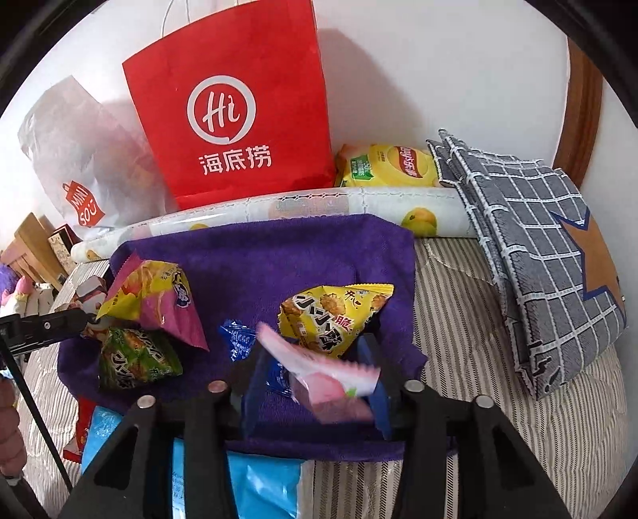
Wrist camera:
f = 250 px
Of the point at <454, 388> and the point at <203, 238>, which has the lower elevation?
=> Of the point at <454, 388> and the point at <203, 238>, the point at <454, 388> is lower.
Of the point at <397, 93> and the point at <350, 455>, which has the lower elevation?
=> The one that's lower is the point at <350, 455>.
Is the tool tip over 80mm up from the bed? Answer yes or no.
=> no
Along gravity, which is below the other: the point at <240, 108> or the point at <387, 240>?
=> Of the point at <240, 108> and the point at <387, 240>, the point at <387, 240> is lower.
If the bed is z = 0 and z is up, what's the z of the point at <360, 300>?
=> Measured up from the bed, the point at <360, 300> is at 45mm.
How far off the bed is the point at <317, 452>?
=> Relative to the bed, the height of the point at <317, 452> is 38mm.
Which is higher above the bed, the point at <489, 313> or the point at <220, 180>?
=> Of the point at <489, 313> and the point at <220, 180>, the point at <220, 180> is higher.
